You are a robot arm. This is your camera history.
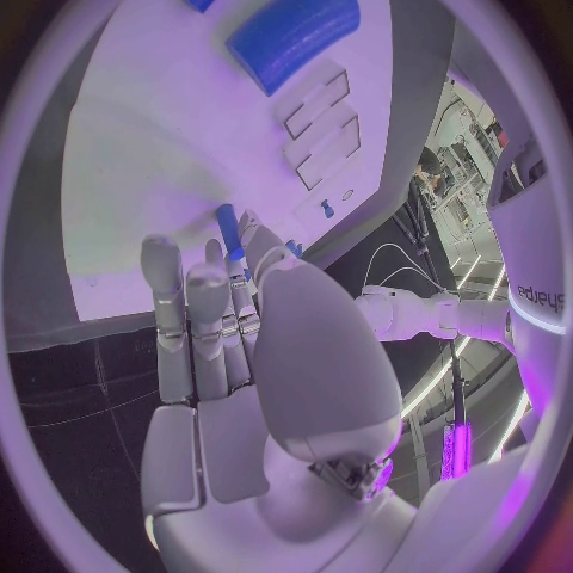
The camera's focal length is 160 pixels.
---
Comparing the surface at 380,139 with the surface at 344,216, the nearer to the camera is the surface at 380,139.
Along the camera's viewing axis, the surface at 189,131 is 7 cm out.
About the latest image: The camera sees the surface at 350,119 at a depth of 10 cm.
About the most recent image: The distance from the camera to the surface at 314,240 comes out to 34 cm.
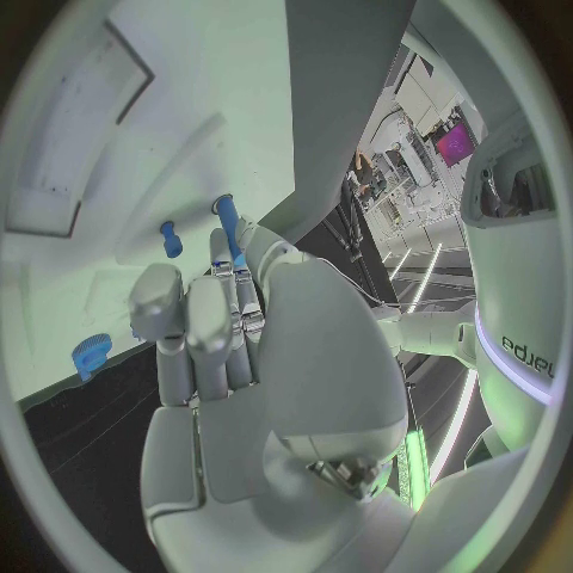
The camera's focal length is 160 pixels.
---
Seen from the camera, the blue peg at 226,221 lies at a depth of 12 cm.
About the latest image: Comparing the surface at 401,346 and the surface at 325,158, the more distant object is the surface at 401,346.
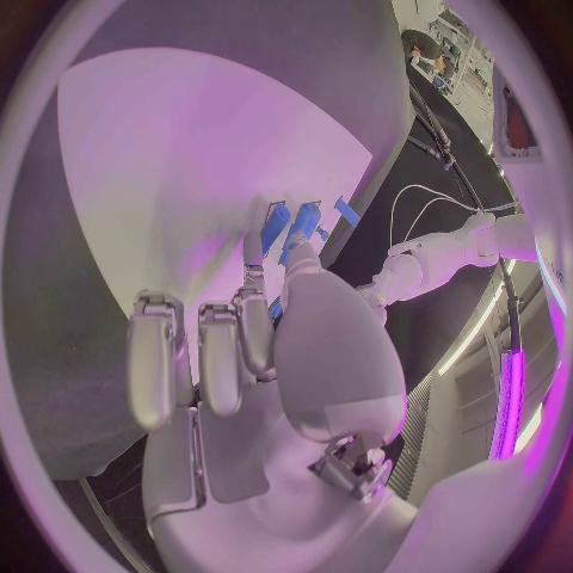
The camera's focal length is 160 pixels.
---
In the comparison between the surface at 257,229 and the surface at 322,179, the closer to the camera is the surface at 257,229.
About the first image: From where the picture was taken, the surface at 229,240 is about 12 cm away.
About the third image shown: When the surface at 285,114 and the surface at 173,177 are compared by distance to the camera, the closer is the surface at 173,177.
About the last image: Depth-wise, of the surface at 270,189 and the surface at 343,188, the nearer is the surface at 270,189.
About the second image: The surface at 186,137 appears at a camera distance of 6 cm.
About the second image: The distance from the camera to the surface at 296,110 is 10 cm.
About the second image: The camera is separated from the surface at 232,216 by 12 cm.
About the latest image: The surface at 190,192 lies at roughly 7 cm from the camera.
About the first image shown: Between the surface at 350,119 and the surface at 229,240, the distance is 13 cm.
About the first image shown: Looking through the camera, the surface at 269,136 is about 10 cm away.
